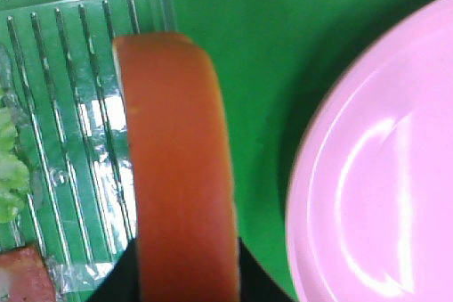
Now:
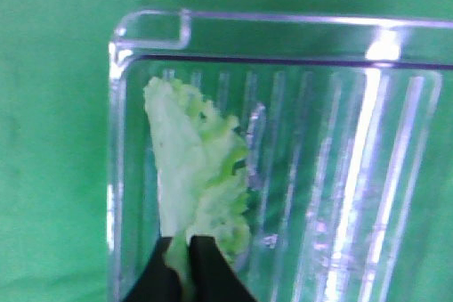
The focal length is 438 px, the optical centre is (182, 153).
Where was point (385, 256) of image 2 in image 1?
hidden
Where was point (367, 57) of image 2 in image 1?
out of view
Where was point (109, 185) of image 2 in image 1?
out of view
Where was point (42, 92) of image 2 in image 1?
out of view
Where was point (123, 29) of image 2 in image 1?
out of view
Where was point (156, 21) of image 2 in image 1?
out of view
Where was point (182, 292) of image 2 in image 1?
on the gripper
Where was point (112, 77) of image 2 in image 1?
out of view
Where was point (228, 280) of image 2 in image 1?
on the gripper
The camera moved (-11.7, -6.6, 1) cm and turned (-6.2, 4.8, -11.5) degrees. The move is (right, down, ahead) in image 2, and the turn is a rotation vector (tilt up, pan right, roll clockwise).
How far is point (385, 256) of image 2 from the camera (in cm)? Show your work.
In image 1: hidden, so can't triangulate
Depth by eye ≈ 20.5 cm
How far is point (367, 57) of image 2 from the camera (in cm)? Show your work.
In image 1: out of view, so can't triangulate
Depth by eye ≈ 17.4 cm
